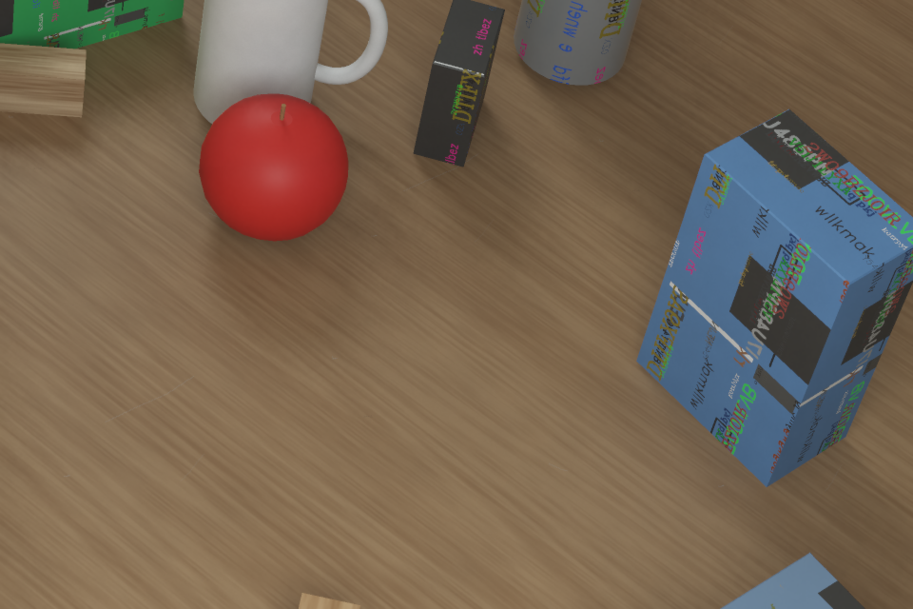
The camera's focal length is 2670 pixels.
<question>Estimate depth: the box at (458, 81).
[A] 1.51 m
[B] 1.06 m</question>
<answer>A</answer>
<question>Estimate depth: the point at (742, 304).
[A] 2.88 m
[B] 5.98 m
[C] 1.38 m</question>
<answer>C</answer>
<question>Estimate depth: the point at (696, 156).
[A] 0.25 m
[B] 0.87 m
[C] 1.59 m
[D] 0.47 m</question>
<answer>C</answer>
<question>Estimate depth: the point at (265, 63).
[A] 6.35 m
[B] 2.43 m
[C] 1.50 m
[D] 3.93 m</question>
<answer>C</answer>
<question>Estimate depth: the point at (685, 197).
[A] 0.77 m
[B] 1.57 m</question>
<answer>B</answer>
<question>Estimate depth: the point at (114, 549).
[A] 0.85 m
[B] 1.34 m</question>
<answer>B</answer>
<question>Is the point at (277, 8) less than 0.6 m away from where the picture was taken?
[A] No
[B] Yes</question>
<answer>A</answer>
